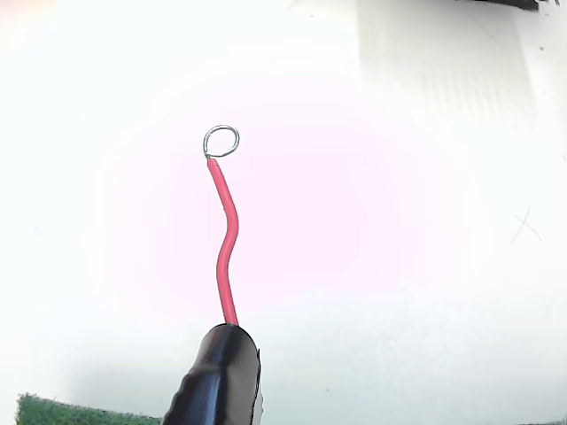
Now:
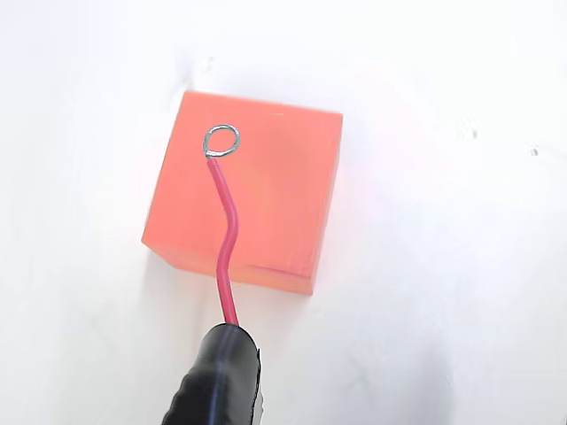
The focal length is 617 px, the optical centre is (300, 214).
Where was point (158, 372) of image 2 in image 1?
out of view
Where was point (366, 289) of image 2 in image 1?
out of view
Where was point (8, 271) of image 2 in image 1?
out of view
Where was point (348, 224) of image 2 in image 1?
out of view
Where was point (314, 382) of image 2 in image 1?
out of view
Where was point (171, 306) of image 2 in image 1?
out of view
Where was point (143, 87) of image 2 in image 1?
out of view
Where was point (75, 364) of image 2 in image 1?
out of view
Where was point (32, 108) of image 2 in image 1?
out of view
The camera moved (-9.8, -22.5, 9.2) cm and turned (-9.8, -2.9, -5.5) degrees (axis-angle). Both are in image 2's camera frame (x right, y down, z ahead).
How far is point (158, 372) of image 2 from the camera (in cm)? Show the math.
Match in image 1: out of view, so can't triangulate
Estimated depth ≈ 16.7 cm
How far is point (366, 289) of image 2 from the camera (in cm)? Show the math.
Match in image 1: out of view, so can't triangulate
Estimated depth ≈ 17.3 cm
